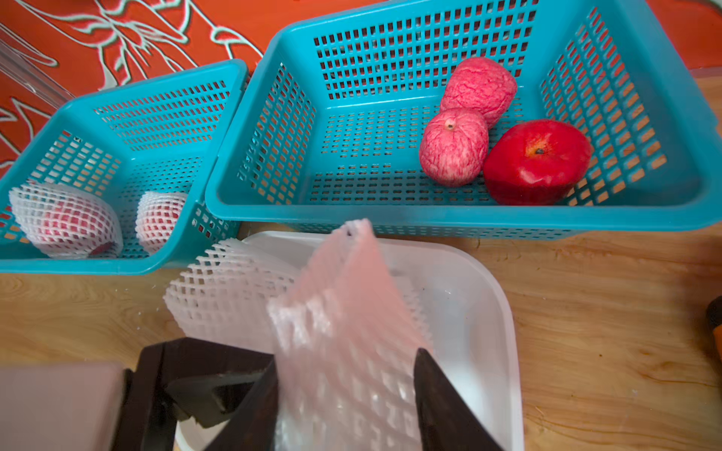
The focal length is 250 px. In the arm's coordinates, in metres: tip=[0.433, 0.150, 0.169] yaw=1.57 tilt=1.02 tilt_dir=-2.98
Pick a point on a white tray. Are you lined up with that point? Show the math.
White tray: at (489, 281)
Spot straight below the gripper: (398, 373)
Offset right in the image ≈ 0.074 m
Offset up in the image ≈ 0.050 m
Image right, in the arm's axes = (cos(yaw), sin(yaw)) = (cos(1.57), sin(1.57)) = (0.001, 1.000)
Image up, in the arm's axes = (-sin(yaw), cos(yaw)) = (-1.000, 0.001)
Move = offset right × image right + offset up × image up = 0.074 × (0.001, 1.000) + 0.050 × (-1.000, 0.001) = (-0.050, 0.074) m
New position = tip + move = (0.433, 0.150) + (-0.050, 0.074) = (0.383, 0.224) m
Length of the move = √((-0.050)² + 0.074²) = 0.089 m
Lined up (within 0.02 m)? 0.089 ≥ 0.02, so no
